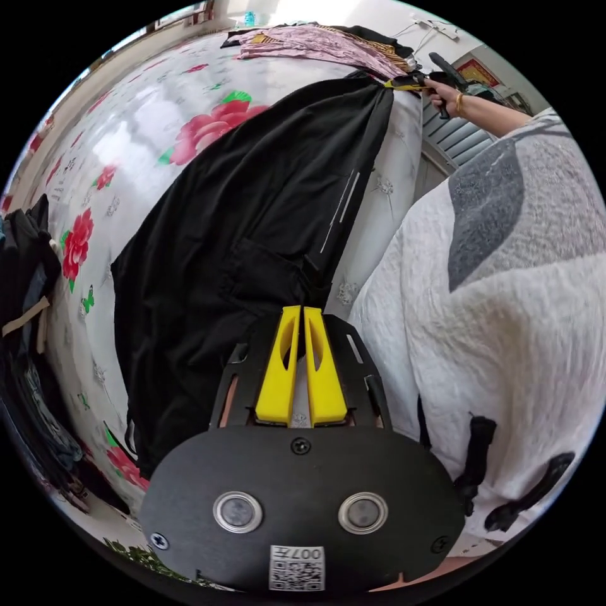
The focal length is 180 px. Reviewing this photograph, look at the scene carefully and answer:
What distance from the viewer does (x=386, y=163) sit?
267 millimetres

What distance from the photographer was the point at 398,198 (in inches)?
10.94

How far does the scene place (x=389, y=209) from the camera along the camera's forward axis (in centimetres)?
27.2

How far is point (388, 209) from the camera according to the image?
0.890ft

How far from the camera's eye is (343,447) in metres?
0.045

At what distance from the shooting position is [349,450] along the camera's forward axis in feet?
0.144

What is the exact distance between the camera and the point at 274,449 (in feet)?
0.145

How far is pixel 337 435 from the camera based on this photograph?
1.90 inches

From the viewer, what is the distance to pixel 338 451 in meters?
0.044

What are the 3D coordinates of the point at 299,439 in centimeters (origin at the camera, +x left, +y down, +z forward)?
(0.2, 4.2, 4.8)
